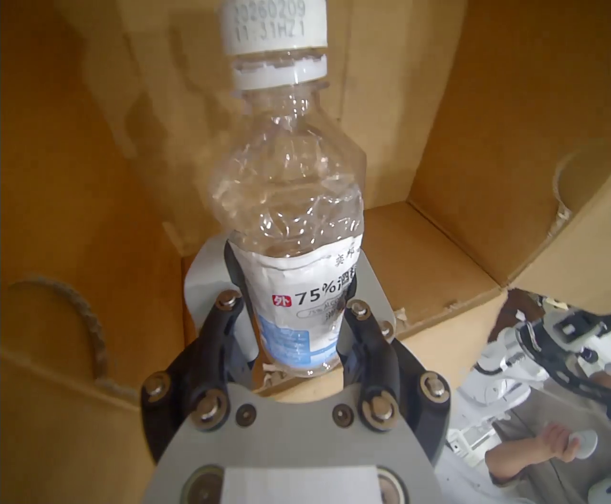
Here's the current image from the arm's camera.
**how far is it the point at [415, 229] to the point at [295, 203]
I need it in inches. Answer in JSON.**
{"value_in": 9.1}

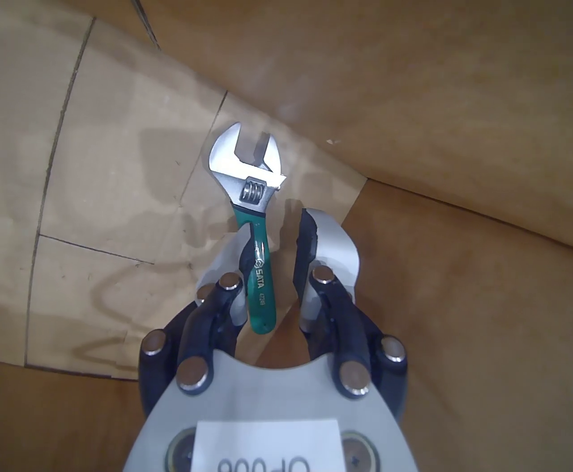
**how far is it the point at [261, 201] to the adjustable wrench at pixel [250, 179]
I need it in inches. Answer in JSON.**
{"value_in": 0.6}

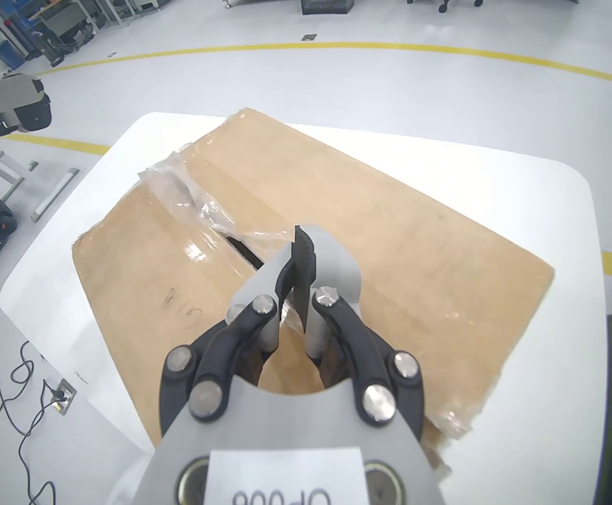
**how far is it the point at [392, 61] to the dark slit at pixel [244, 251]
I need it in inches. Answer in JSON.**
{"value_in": 81.2}

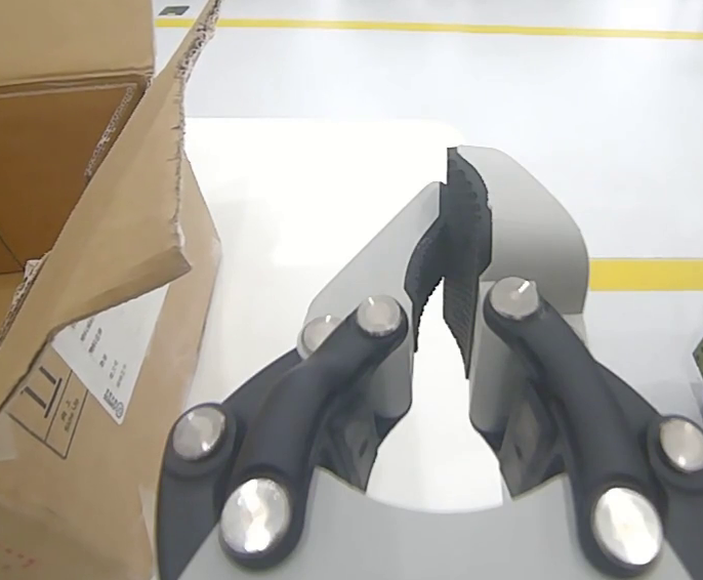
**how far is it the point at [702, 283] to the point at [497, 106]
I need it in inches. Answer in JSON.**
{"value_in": 36.2}

